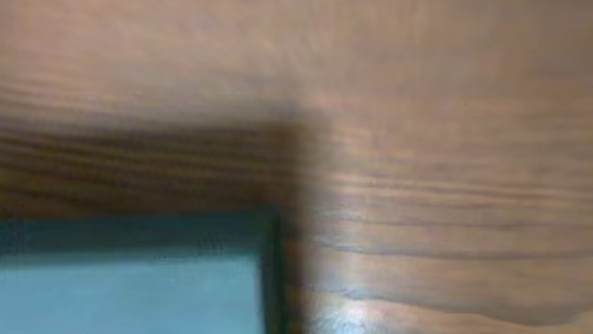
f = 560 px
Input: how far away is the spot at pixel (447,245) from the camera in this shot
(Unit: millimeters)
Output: 297 millimeters
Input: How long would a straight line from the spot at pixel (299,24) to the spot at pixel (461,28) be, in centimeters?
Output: 8.4 centimeters
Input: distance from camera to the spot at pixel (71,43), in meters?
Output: 0.304 meters
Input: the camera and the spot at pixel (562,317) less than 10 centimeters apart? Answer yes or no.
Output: no
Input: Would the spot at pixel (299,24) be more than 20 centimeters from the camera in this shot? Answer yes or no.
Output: yes
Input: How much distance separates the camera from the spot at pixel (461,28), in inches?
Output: 11.2 inches
